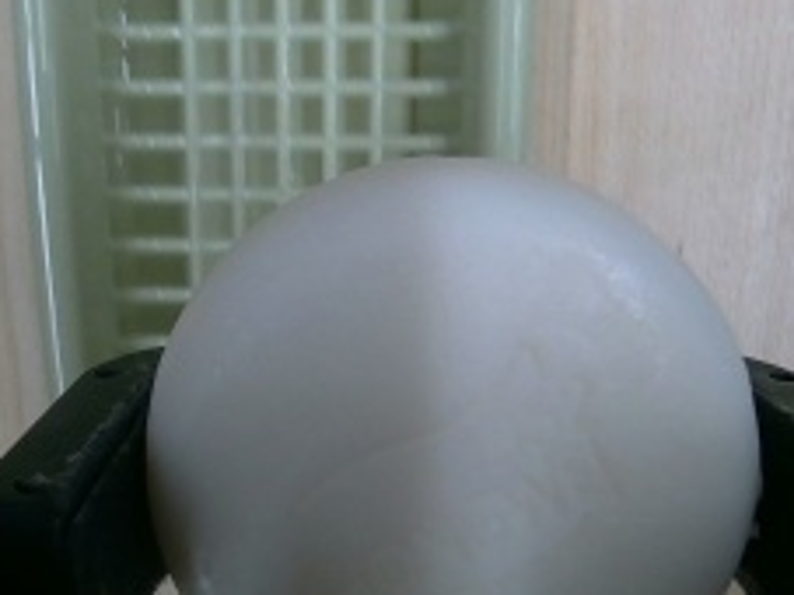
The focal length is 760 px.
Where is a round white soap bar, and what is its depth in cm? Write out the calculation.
Pixel: (456, 439)
Endpoints: (148, 455), (757, 455)
Apparent size = 757 − 148 = 609 px
True size ≈ 6.1 cm
Depth = focal length × true size ÷ apparent size = 760 × 6.1 ÷ 609 = 7.6 cm
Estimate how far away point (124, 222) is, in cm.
15.0
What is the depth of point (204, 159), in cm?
15.1
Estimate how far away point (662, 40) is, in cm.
14.8
